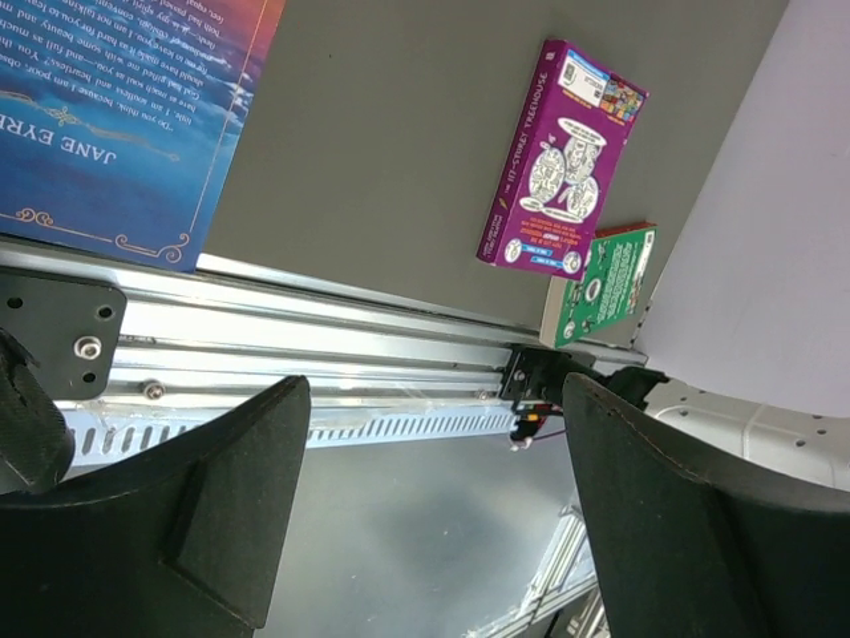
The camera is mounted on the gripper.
> In normalised coordinates running from -1 at the left edge to +1 at the right edge, is the Jane Eyre book near (120, 120)'s horizontal coordinate negative or positive?
negative
> Which way, leftward or rightward in the camera's view, must the Jane Eyre book near (120, 120) be slid to knock into the purple book near (565, 160)?
rightward
> When handing tools across in bottom-to-top image order, which of the Jane Eyre book near (120, 120) or the green book near (604, 286) passes over first?
the green book
> A caption banner slides in from one edge of the photo. From which edge, top or bottom, must it come to cover the Jane Eyre book near (120, 120) before the green book near (604, 286)?
top
> If a sensor reports each object's distance from the lens in meters, which reading would be lower, the Jane Eyre book near (120, 120) or the green book near (604, 286)?
the Jane Eyre book
